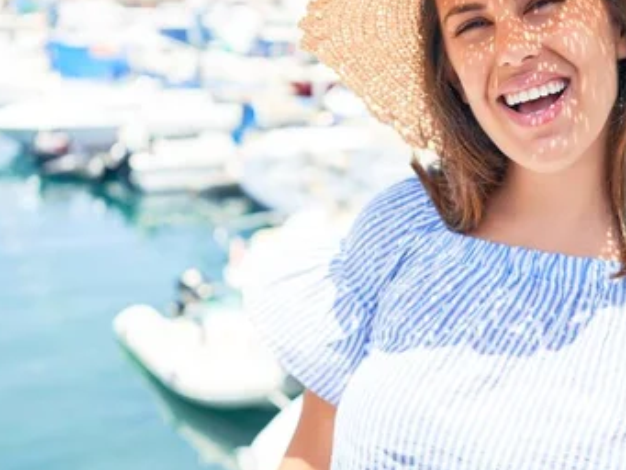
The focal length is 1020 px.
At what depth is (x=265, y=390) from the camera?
686 centimetres

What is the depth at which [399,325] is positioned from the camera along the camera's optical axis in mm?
1277

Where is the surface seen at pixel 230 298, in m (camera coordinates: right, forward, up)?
(-0.66, 8.16, -0.50)

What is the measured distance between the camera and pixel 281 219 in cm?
1189

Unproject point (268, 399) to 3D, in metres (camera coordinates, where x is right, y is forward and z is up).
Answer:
(-0.30, 6.94, -1.10)

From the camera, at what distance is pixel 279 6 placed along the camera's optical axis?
3698cm

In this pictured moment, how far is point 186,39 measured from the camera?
32.5 meters

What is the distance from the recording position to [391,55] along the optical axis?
152 cm

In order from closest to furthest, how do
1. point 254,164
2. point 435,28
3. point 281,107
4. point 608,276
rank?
1. point 608,276
2. point 435,28
3. point 254,164
4. point 281,107

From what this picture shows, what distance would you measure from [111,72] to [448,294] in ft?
72.5

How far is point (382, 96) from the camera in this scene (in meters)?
1.59

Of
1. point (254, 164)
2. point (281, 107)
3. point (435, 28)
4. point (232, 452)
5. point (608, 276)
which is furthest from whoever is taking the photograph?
point (281, 107)

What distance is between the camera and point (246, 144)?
45.8 ft

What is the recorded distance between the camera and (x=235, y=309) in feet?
25.3

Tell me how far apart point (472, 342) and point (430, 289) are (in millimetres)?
109

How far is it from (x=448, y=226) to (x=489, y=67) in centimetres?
25

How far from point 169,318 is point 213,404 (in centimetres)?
129

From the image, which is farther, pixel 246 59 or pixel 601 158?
pixel 246 59

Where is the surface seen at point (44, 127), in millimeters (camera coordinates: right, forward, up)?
(-4364, 16677, 1751)

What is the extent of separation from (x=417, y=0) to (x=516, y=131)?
0.31 metres

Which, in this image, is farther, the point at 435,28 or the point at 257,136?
the point at 257,136

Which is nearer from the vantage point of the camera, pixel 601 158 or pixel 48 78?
pixel 601 158

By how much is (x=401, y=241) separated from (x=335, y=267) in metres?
0.10
